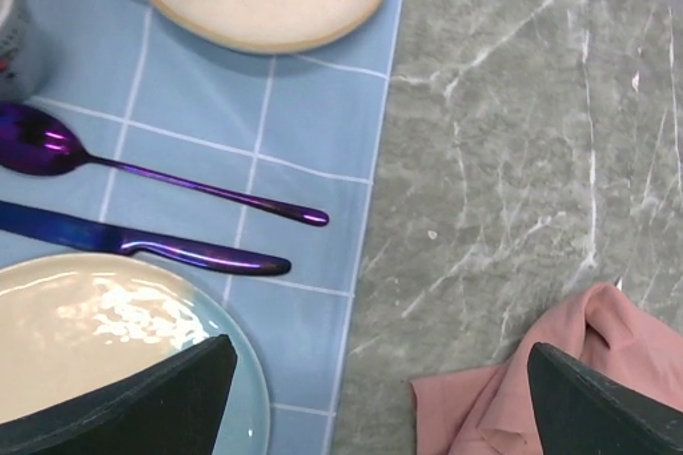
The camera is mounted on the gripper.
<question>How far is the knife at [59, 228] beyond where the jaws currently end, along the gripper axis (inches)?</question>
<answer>About 5.7 inches, forward only.</answer>
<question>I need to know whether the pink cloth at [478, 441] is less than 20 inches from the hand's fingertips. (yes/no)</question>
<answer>Yes</answer>
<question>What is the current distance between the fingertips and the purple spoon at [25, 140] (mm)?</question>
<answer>Around 271 millimetres to the purple spoon at [25, 140].</answer>
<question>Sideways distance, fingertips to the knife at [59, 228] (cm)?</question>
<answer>I'd say 20.3 centimetres to the left.</answer>
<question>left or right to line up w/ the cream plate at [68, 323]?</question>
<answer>Looks like left.</answer>
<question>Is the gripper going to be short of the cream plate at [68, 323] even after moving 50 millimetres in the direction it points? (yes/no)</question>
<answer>Yes</answer>
